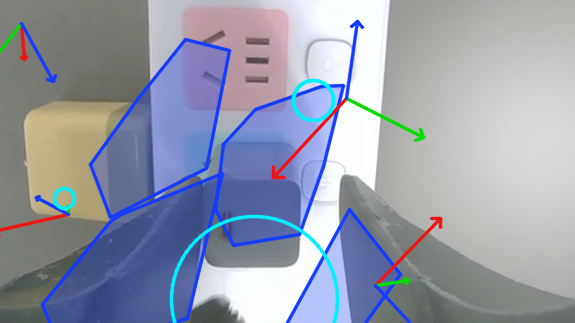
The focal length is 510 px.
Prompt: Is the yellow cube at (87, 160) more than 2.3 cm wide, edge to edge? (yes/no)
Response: Yes.

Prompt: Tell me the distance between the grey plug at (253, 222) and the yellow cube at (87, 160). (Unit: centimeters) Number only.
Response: 6.9

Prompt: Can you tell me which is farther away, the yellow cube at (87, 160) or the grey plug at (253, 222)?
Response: yellow cube

